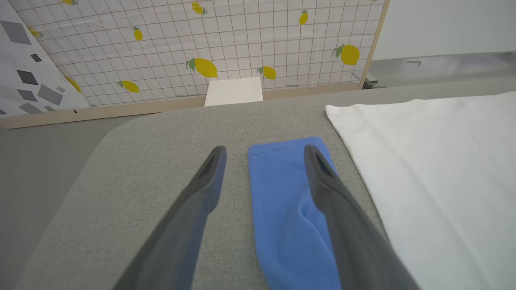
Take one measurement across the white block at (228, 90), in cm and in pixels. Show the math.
Real size: about 21.5 cm
Edge pixels: (207, 93), (261, 88)
Size in the image = sqrt((261 - 207)^2 + (93 - 88)^2) = 54 px
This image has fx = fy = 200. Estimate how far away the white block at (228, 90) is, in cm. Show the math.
Depth = focal length * real size / size in the image = 200 * 21.5 / 54 = 79.6 cm
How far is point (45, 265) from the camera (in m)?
0.199
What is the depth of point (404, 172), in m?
0.226
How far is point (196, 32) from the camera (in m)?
0.688
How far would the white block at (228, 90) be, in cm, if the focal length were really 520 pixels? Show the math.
Depth = focal length * real size / size in the image = 520 * 21.5 / 54 = 207.0 cm
